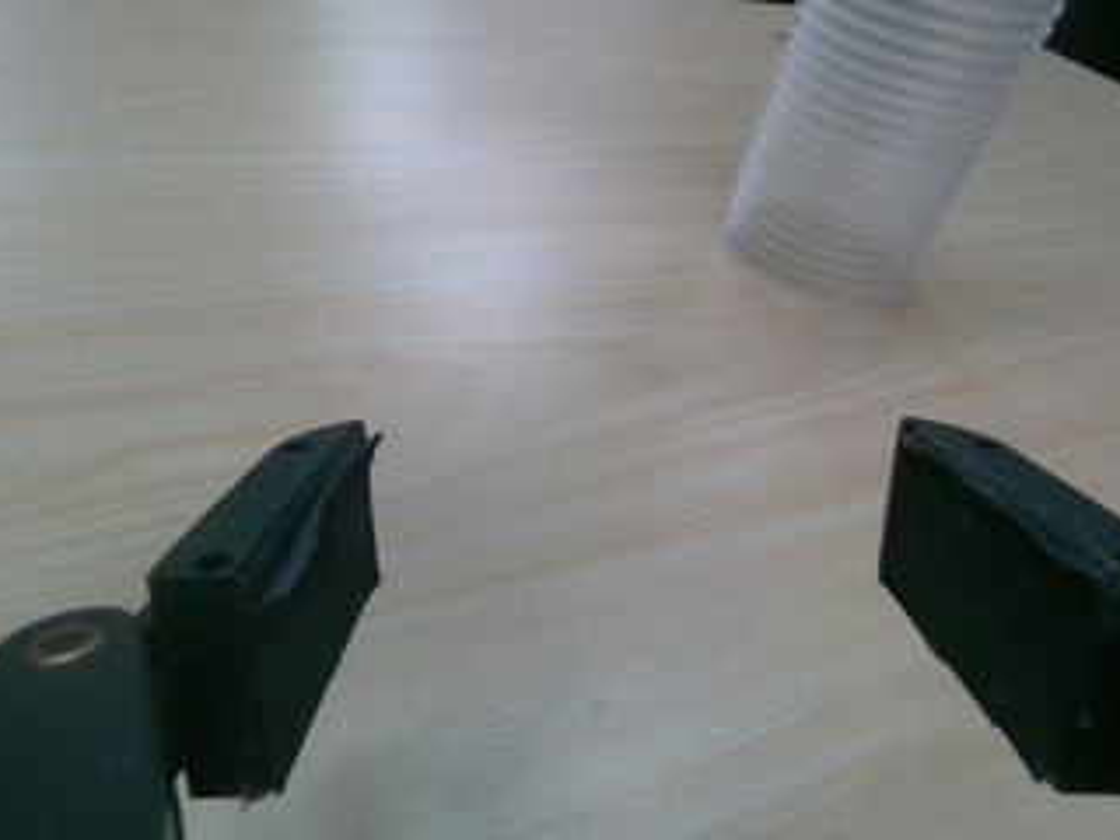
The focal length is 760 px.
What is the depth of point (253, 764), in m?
0.068
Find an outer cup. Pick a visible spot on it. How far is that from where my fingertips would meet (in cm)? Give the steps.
Where the fingertips would meet: pixel (621, 471), depth: about 11.4 cm
Outer cup: pixel (897, 68), depth: about 20.7 cm
Forward = object depth - fingertip depth = 20.7 - 11.4 = 9.3 cm
Right of the fingertips: about 8.4 cm
Down from the fingertips: about -10.4 cm
Straight-line distance = sqrt(forward^2 + right^2 + down^2) = sqrt(9.3^2 + 8.4^2 + (-10.4)^2) = 16.3 cm
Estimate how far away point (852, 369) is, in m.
0.229
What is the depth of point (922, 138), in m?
0.218
